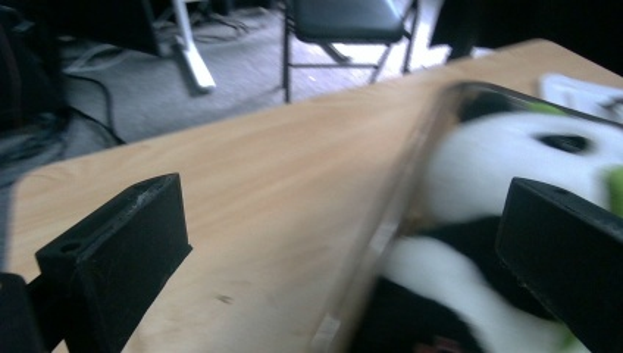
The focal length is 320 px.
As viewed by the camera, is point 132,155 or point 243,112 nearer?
point 132,155

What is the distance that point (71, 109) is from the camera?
4.198 ft

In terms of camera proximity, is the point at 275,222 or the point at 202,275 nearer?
the point at 202,275

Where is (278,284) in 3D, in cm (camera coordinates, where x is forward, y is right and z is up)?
(25.1, -2.6, -8.5)

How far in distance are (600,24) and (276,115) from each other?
4.225 ft

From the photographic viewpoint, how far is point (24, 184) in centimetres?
30.1

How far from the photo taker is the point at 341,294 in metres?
0.247

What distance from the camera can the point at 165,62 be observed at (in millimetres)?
1588

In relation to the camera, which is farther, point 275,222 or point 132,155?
point 132,155

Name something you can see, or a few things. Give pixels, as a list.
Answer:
- panda toy [507, 169]

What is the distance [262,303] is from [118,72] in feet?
5.436

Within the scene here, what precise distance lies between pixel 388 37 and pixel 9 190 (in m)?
1.318

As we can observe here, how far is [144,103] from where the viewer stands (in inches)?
53.89

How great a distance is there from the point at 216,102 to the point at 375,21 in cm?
74.9

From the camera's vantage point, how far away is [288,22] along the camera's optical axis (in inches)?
40.12

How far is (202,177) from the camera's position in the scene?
317mm

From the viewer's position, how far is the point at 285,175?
1.066 ft

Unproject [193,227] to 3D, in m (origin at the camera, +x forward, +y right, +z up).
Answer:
(0.280, -0.104, -0.044)
